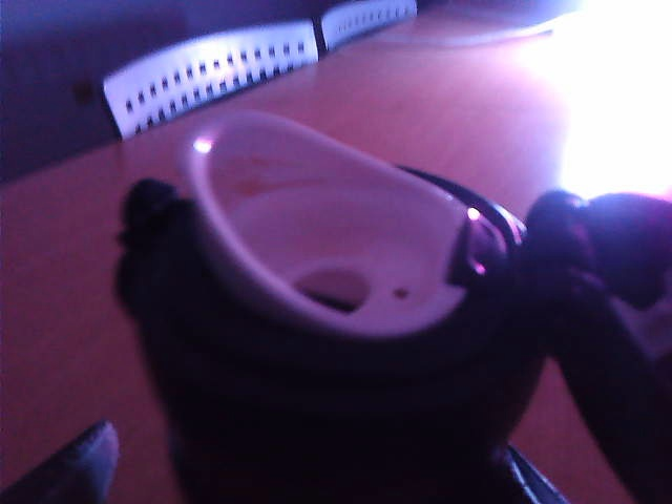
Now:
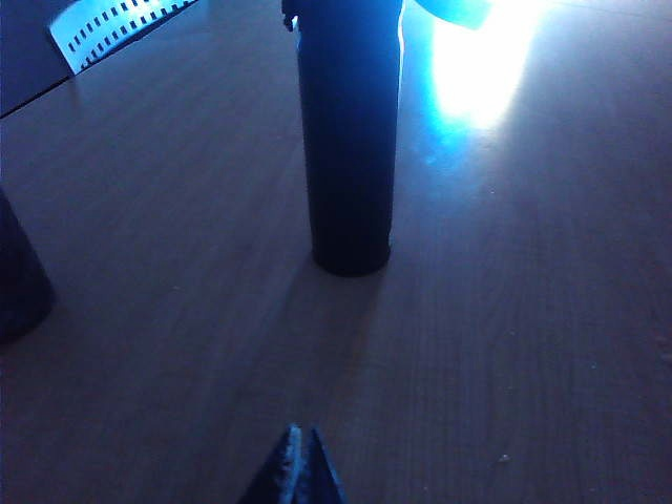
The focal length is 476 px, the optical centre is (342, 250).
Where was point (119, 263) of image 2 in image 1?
out of view
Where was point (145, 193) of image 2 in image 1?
[66, 374]
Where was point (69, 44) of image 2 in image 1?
[127, 103]
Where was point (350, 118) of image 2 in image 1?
out of view
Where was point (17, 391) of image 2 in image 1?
out of view
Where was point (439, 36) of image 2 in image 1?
[587, 163]
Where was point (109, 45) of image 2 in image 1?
[179, 108]
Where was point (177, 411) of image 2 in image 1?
out of view
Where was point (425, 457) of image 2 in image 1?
out of view
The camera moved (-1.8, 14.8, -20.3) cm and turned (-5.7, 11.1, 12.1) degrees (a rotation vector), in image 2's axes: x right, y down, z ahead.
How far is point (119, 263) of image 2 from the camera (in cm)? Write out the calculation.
In image 1: out of view, so can't triangulate
Estimated depth ≈ 40.1 cm
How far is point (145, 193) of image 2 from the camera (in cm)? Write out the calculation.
In image 1: (66, 374)
Lens distortion: small
With the camera's turn undone = (66, 374) rotated by (5.7, -11.1, -12.1) degrees = (-30, 409)
Disparity in y = 409 - 193 = 216 px
Pixels from centre = 409 - 250 = 159 px
Depth = (focal length × move down - pixels from centre × move ahead) / disparity = (476 × 14.8 - 159 × (-20.3)) / 216 = (7044.8 - (-3227.7)) / 216 = 10272.5 / 216 = 47.6 cm
